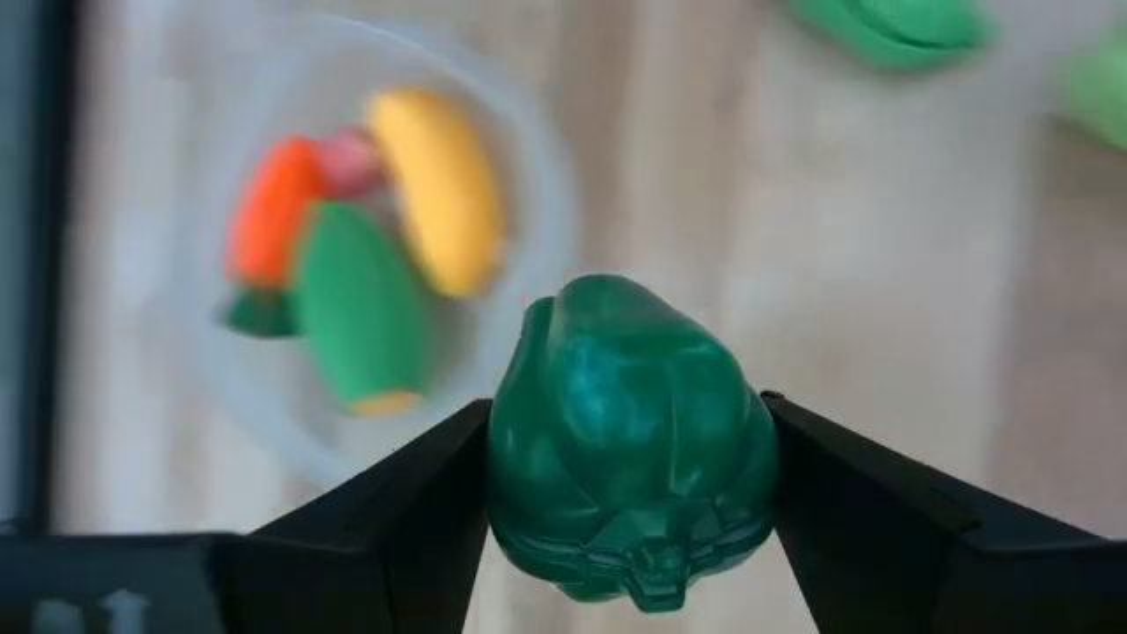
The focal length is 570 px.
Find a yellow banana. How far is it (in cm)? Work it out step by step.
Position in the image: (432, 147)
Edges: (412, 89), (477, 289)
Apparent size = sqrt((477 - 412)^2 + (289 - 89)^2) = 210 px
Real size ≈ 8.1 cm
Distance = focal length * real size / apparent size = 570 * 8.1 / 210 = 22.0 cm
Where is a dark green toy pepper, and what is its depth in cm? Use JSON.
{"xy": [636, 448], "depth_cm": 7.6}
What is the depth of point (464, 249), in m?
0.218
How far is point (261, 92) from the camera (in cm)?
29.7
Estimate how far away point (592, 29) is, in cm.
23.0
